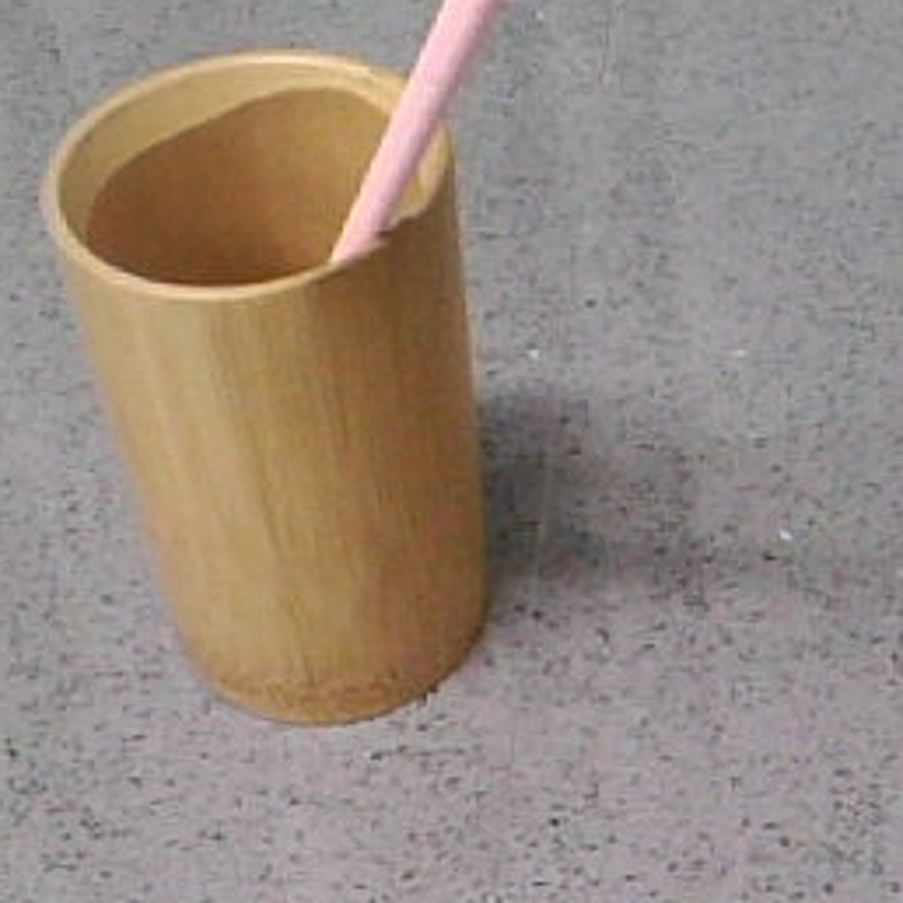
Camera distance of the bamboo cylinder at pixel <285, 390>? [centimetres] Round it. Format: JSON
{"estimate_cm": 32}
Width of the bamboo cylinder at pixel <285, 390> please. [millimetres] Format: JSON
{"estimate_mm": 74}
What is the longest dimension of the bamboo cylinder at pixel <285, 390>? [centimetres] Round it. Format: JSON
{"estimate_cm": 15}
